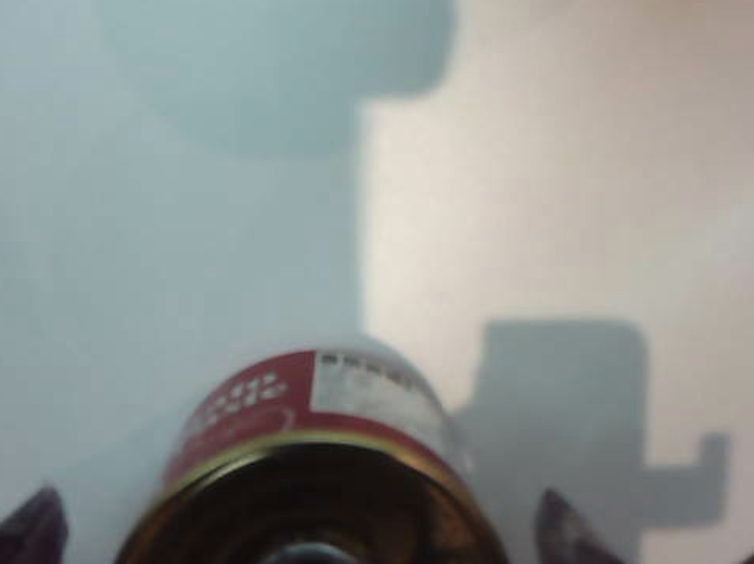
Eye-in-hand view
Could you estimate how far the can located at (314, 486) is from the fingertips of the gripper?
The gap is 0.009m.
